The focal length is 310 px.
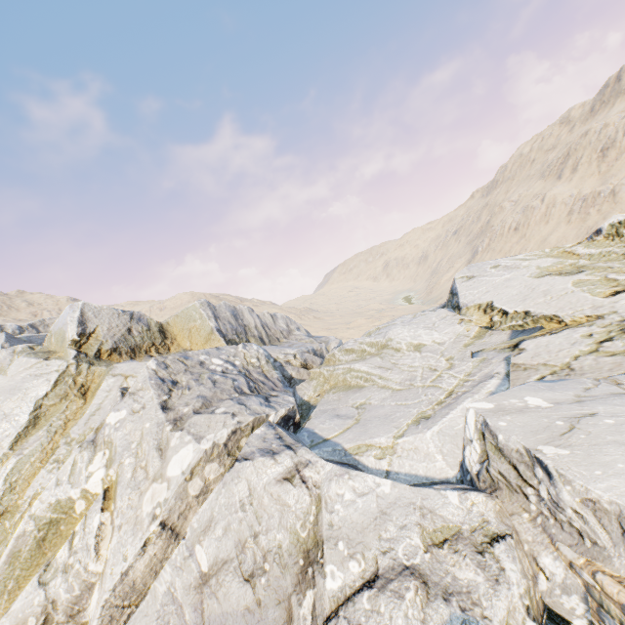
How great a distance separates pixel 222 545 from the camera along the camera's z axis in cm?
563

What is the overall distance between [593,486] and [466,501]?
162 cm

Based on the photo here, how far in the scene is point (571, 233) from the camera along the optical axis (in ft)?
159

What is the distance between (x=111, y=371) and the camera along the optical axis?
47.0 feet

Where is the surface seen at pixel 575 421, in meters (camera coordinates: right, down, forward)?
(3.78, 1.56, 4.48)

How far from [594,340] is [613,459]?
16.9ft

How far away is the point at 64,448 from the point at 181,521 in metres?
9.17

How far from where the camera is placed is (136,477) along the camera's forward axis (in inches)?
289

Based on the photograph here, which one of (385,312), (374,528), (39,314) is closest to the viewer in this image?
(374,528)

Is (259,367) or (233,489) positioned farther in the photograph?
(259,367)

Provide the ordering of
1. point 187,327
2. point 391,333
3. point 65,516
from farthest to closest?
point 187,327 → point 391,333 → point 65,516

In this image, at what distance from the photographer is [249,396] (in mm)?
10461

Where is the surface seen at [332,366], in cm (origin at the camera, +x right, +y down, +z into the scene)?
(100, 270, 1556)

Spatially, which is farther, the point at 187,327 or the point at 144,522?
the point at 187,327

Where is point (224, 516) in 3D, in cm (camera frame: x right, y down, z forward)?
(-167, 385, 591)

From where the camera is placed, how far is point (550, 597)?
3979mm

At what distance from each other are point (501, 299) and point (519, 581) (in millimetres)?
9389

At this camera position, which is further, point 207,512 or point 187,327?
point 187,327

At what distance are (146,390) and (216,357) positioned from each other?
4.05m

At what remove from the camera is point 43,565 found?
690 centimetres

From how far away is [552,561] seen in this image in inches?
156

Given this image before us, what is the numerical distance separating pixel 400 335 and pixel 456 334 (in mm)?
2198

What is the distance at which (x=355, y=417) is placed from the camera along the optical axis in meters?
9.88
